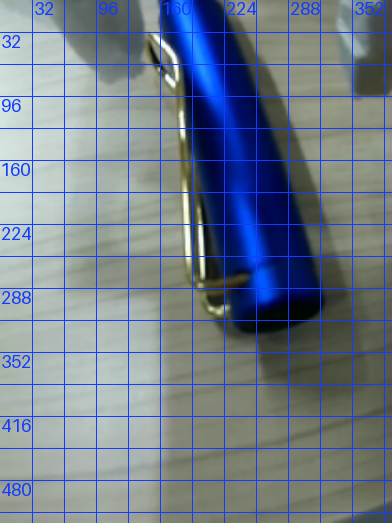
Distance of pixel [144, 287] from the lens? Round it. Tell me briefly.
The distance between the lens and pixel [144, 287] is 7 cm.

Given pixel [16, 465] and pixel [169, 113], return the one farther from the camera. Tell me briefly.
Of pixel [16, 465] and pixel [169, 113], the camera is farther from pixel [169, 113].

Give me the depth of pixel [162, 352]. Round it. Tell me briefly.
The depth of pixel [162, 352] is 7 cm.

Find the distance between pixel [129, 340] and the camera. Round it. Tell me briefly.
The distance from the camera to pixel [129, 340] is 7 cm.

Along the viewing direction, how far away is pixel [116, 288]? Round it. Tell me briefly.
The distance between the lens and pixel [116, 288] is 7 cm.

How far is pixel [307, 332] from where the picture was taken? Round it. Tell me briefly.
In this image, the depth of pixel [307, 332] is roughly 7 cm.

